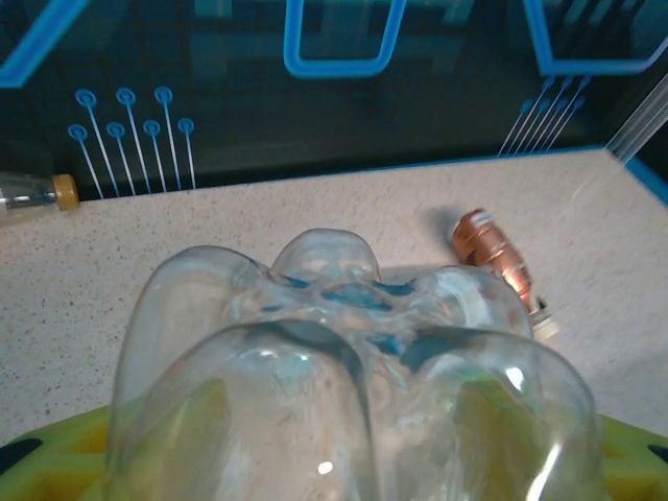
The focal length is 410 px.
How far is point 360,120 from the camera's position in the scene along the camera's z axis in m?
0.54

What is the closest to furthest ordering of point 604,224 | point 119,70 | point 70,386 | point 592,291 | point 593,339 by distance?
point 70,386, point 119,70, point 593,339, point 592,291, point 604,224

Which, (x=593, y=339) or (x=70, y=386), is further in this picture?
(x=593, y=339)

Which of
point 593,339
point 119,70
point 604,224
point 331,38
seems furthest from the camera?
point 604,224

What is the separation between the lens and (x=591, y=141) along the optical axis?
753 millimetres

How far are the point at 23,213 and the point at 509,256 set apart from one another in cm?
53.8

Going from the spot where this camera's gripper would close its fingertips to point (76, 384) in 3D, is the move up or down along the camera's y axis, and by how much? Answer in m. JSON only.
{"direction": "down", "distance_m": 0.085}

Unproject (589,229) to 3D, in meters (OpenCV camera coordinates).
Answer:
(0.380, -0.031, 0.599)

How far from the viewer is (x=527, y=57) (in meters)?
0.55

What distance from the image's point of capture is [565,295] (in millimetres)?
511

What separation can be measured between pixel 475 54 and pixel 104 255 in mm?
508

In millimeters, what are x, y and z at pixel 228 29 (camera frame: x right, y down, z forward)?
(-105, -218, 399)

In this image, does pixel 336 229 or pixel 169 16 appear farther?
pixel 336 229

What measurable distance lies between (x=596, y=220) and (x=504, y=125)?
0.20 meters

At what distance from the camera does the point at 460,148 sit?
65.1 cm

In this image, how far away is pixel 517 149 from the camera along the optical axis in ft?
2.30

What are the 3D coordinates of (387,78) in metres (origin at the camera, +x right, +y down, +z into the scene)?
(0.067, -0.213, 0.504)

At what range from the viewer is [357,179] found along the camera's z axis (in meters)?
0.58

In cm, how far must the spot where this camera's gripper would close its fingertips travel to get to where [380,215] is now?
46.4

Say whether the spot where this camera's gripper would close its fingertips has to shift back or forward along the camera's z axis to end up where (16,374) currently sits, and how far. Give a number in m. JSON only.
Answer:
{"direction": "forward", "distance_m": 0.259}

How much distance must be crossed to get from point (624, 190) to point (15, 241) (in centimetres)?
87.0

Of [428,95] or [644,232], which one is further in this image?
[644,232]

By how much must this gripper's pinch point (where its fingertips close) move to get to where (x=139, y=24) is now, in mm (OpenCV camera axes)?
(-180, -242, 277)

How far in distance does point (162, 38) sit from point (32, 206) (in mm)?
228

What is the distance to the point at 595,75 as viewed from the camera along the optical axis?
61.7 cm

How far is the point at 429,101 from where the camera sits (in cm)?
55.4

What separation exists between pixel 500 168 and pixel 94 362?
61.4 centimetres
